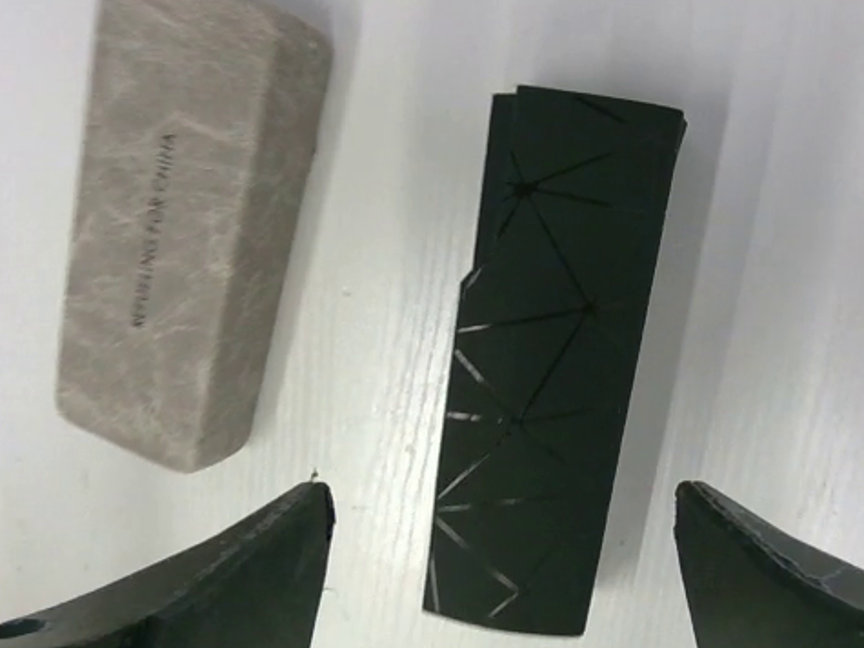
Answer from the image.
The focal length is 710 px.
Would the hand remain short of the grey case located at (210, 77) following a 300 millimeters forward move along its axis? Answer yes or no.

No

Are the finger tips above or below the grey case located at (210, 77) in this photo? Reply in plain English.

In the photo, the finger tips are below the grey case located at (210, 77).

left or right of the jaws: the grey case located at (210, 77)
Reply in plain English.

For alignment with the grey case located at (210, 77), the direction of travel is left.

